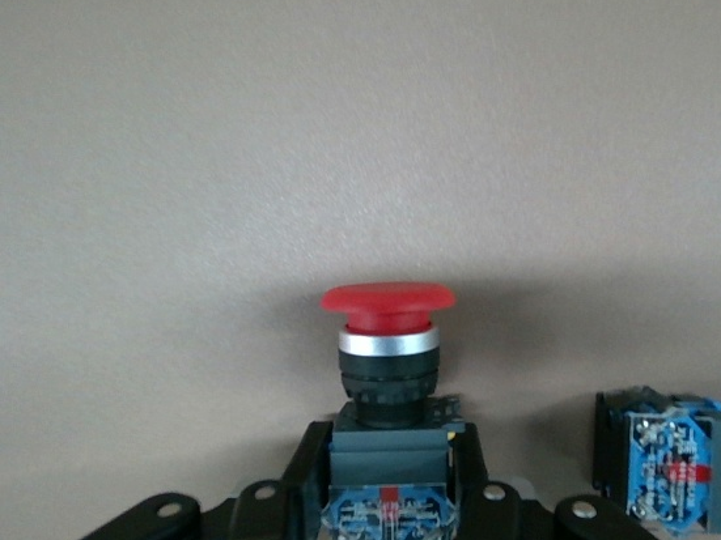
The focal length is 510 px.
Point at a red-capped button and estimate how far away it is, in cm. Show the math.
Pixel: (397, 307)
Opposite edges: (325, 309), (437, 309)
Apparent span = 437 - 325 = 112 px
Actual span: about 3.1 cm
Distance = focal length * actual span / apparent span = 510 * 3.1 / 112 = 14.1 cm
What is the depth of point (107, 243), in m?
0.16
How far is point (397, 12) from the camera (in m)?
0.17
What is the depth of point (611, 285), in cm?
16.8
